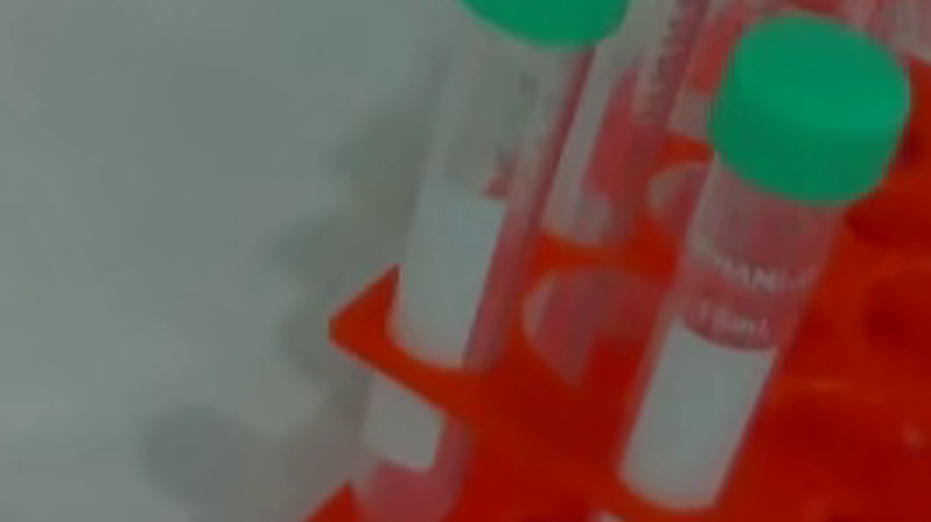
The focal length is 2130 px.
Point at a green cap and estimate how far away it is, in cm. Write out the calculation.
Location: (806, 117)
Edges: (727, 80), (898, 143)
Size in pixels = √((898 - 727)² + (143 - 80)²) = 182 px
Physical size ≈ 1.9 cm
Distance = focal length · physical size / size in pixels = 2130 · 1.9 / 182 = 22.2 cm
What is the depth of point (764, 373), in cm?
25.2
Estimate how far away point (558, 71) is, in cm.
24.7
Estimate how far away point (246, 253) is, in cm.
37.0
